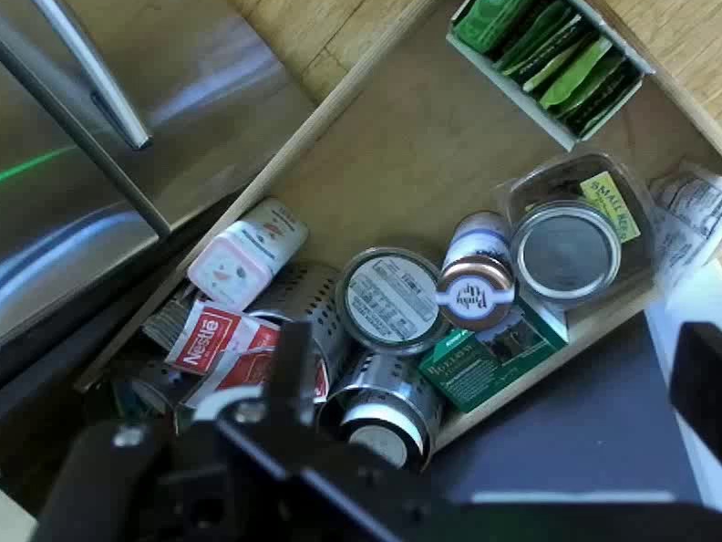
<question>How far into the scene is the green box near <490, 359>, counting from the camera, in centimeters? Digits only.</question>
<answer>64.1</answer>
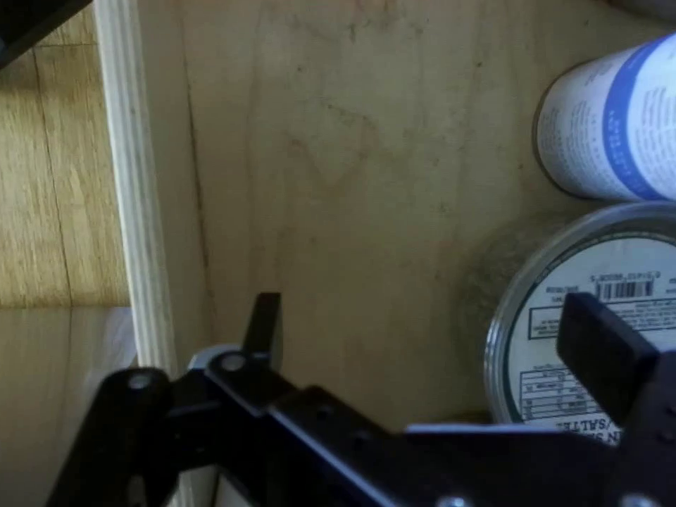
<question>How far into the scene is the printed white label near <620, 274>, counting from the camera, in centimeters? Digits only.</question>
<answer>19.9</answer>
